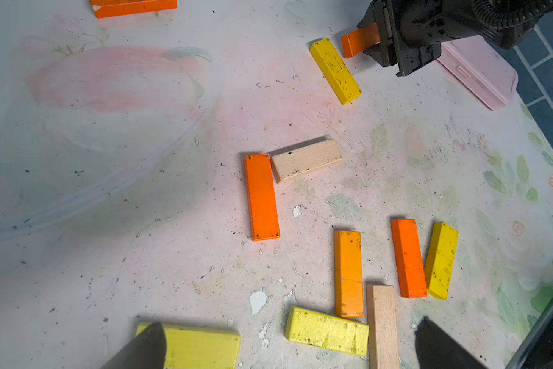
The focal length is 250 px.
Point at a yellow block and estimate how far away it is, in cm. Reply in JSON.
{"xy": [324, 53], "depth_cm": 35.0}
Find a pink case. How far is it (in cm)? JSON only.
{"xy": [470, 59], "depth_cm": 42.4}
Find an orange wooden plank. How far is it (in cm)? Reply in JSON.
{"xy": [258, 173], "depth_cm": 28.1}
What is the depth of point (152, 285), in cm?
23.8
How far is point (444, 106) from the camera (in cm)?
42.0
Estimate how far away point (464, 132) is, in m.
0.42
